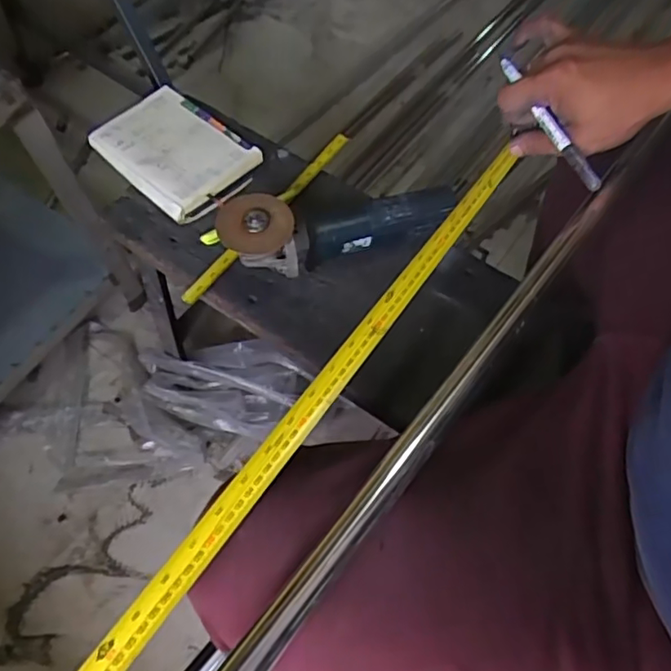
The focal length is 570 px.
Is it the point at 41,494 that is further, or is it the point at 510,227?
the point at 510,227

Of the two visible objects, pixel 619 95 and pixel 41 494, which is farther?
pixel 41 494

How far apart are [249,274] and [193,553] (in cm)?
42.2

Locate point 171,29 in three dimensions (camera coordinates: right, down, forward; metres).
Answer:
(-0.433, -0.806, 1.525)

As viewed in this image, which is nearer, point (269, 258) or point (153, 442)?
point (269, 258)

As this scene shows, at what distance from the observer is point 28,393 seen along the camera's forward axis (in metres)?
1.079

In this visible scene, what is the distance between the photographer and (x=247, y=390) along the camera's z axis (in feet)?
3.406

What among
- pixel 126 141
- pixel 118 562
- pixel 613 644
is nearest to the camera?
pixel 613 644

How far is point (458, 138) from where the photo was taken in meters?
1.241

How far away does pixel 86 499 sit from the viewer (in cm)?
101.7

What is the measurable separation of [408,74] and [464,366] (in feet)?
3.662

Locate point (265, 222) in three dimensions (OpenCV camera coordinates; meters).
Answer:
(-0.080, -0.130, 0.660)

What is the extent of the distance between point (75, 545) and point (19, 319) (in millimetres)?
432

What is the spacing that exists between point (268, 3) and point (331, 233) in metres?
1.025

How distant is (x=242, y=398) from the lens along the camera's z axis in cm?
105.0

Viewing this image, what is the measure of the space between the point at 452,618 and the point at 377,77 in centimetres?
124.8

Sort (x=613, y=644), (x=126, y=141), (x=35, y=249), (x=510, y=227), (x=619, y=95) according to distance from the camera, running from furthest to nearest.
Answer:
1. (x=510, y=227)
2. (x=35, y=249)
3. (x=126, y=141)
4. (x=619, y=95)
5. (x=613, y=644)

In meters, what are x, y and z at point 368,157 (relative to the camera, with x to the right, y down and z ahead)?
(0.071, -0.379, 1.221)

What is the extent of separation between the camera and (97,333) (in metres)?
1.139

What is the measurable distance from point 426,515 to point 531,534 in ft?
0.237

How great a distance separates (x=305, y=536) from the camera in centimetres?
39.0

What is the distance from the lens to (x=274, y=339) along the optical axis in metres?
0.707

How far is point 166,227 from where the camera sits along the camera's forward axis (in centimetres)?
77.1
